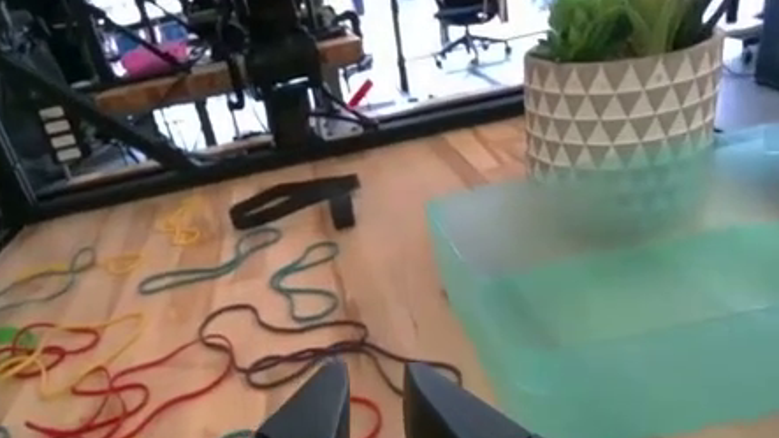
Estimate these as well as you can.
Left/right offset of the white patterned plant pot located at (619, 113) with respect to the end effector? -> Right 17.8 centimetres.
Gripper vs the white patterned plant pot located at (619, 113) in the camera picture: move up or move down to point straight at it? -> Up.
would 50 centimetres of forward travel leave the gripper short of the white patterned plant pot located at (619, 113)
Return a boolean. -> False
